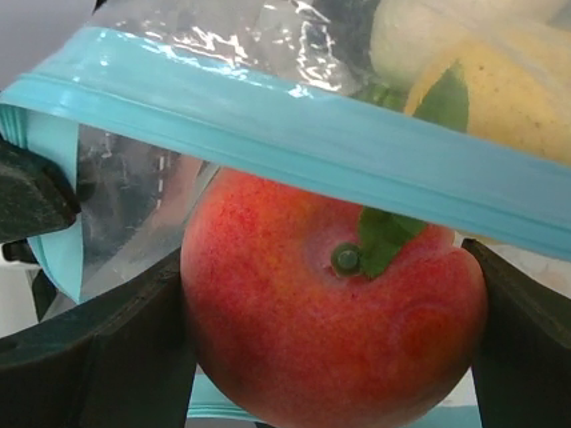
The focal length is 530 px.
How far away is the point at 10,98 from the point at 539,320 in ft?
0.307

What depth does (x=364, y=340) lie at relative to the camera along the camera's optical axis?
9.9cm

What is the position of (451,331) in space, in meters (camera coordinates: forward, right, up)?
(0.103, 0.033, -0.023)

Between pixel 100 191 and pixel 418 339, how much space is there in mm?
66

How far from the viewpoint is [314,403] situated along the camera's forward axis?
0.337 feet

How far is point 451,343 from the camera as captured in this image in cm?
10.3

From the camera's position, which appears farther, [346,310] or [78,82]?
[346,310]

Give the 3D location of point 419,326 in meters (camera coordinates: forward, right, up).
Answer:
(0.100, 0.026, -0.022)

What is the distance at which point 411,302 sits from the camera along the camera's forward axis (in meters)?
0.100

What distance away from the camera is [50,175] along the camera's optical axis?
9.2cm

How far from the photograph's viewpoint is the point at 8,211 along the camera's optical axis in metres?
0.094

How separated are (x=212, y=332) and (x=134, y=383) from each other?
0.017 m

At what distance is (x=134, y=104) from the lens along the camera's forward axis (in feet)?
0.238

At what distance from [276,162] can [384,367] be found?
0.047m

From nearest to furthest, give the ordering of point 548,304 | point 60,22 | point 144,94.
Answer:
point 144,94 → point 548,304 → point 60,22

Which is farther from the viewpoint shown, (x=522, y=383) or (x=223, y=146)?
(x=522, y=383)

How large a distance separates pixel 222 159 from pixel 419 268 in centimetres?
4.8

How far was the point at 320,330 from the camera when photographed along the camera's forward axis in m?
0.100

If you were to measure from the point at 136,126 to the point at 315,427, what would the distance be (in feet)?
0.228

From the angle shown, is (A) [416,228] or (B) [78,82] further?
(A) [416,228]

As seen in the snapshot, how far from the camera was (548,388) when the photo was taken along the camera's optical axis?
0.084 metres

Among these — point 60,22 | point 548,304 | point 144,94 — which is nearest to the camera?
point 144,94

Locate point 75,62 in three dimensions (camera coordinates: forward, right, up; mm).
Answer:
(75, -29, 21)
